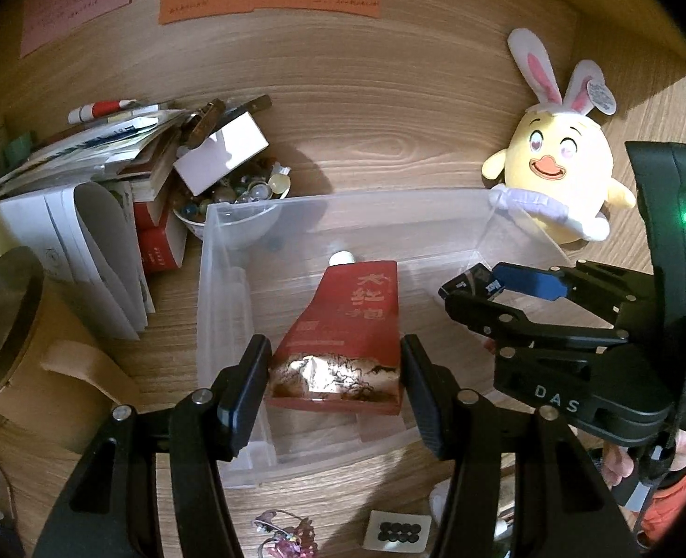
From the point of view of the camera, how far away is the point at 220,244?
177 mm

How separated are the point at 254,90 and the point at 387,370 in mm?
262

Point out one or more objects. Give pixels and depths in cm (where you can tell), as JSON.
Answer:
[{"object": "pink beaded charm", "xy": [285, 546]}, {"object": "red foil tea pouch", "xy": [346, 335], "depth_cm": 11.1}, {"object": "wooden desk", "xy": [383, 121], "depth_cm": 28.1}]

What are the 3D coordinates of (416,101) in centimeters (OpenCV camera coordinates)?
(8.4, -19.8, 27.0)

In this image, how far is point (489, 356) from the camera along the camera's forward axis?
0.20 metres

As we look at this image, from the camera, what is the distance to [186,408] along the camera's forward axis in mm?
67

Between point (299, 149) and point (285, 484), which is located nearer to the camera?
point (285, 484)

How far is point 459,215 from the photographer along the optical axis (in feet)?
0.80

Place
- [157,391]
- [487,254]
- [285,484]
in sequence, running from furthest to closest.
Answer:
[487,254] > [157,391] > [285,484]

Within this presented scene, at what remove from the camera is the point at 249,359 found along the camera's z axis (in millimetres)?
95

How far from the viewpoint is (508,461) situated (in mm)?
144

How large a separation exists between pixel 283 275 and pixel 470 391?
0.602ft

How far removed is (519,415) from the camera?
6.7cm

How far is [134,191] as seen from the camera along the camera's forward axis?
0.16 meters

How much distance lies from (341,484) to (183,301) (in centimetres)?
18.3

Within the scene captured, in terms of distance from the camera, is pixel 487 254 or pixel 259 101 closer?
pixel 259 101

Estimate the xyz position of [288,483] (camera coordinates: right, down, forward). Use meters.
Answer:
(-0.031, 0.119, 0.134)

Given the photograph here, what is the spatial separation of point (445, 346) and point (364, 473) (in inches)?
4.38
